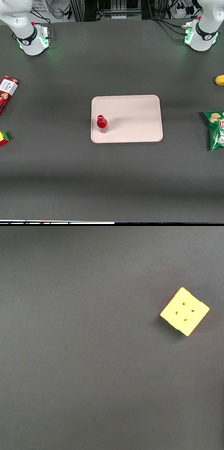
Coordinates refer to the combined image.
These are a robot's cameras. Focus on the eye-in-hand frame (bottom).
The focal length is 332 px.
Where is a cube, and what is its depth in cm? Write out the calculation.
Position in the image: (185, 311)
Edge pixels: (170, 300), (199, 323)
Size in the image = √((199 - 170)² + (323 - 300)²) = 37 px
Real size ≈ 5.8 cm
Depth = focal length × real size / size in the image = 332 × 5.8 / 37 = 52.0 cm
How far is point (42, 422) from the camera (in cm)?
59.3
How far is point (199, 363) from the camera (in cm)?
58.5
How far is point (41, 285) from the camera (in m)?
0.56
